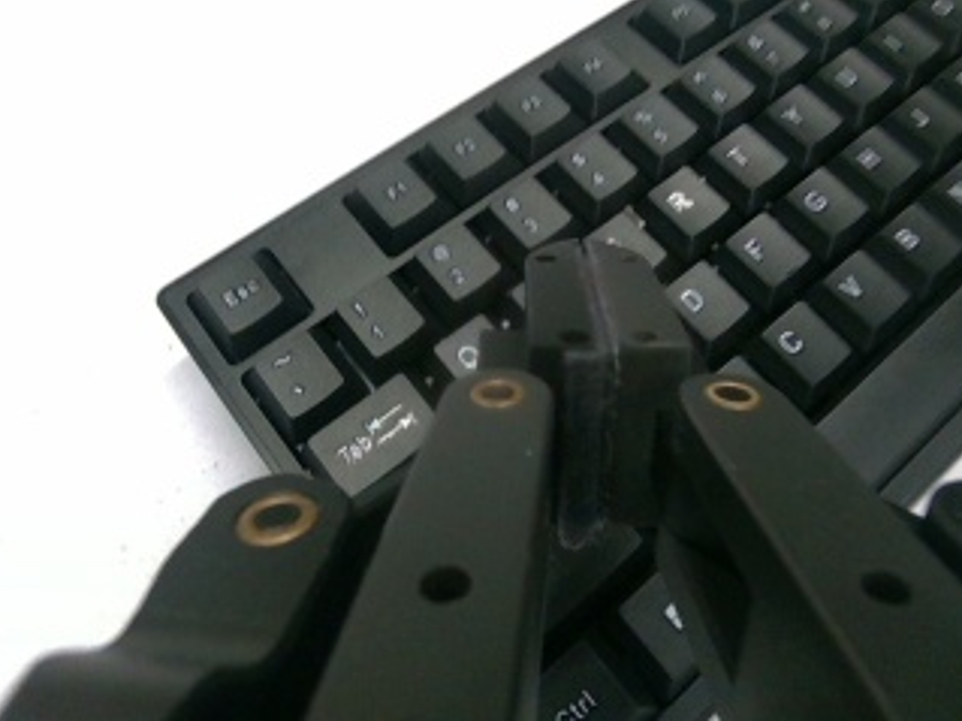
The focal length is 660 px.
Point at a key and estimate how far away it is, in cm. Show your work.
Position in the image: (375, 432)
Edge pixels: (348, 411), (399, 462)
Size in pixels = √((399 - 348)² + (462 - 411)²) = 72 px
True size ≈ 1.4 cm
Distance = focal length · true size / size in pixels = 660 · 1.4 / 72 = 12.8 cm
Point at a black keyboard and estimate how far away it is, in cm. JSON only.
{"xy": [873, 167], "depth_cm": 14.4}
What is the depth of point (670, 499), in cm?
7.7
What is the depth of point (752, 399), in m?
0.073
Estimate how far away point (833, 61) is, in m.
0.154
